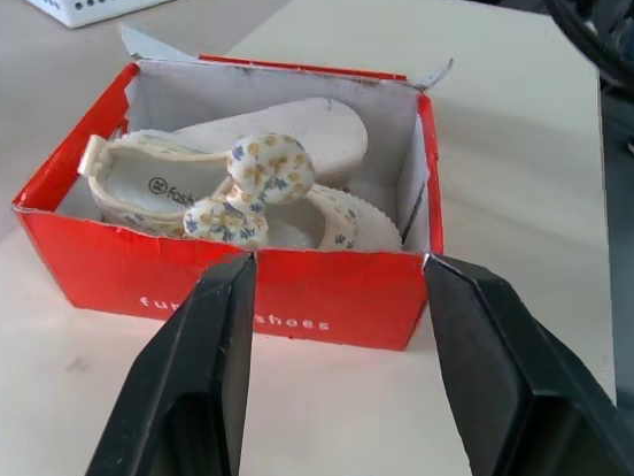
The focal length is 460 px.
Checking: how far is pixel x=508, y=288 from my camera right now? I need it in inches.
3.0 in
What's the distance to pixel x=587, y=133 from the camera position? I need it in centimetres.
38.9 cm
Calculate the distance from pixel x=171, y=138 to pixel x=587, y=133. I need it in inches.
13.7 in
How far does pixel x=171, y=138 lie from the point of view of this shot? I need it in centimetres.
22.0 cm
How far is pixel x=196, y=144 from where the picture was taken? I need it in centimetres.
24.6 cm
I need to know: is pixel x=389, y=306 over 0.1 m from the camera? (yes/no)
Yes
